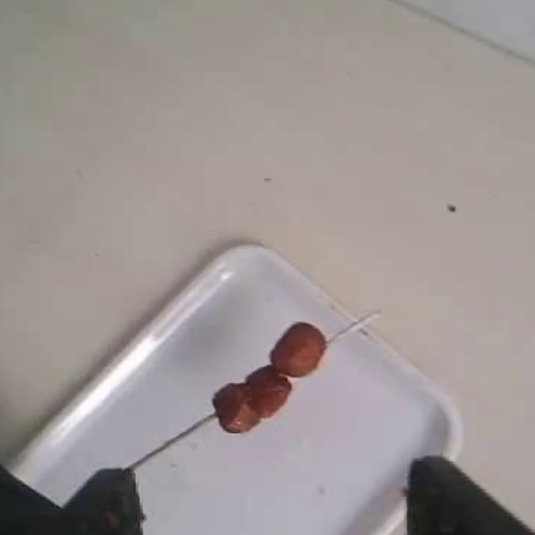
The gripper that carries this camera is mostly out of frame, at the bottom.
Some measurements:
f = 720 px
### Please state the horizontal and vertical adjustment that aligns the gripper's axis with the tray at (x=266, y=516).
You'd move 0.004 metres to the right and 0.180 metres down.

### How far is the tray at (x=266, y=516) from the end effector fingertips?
Looks like 0.307 metres.

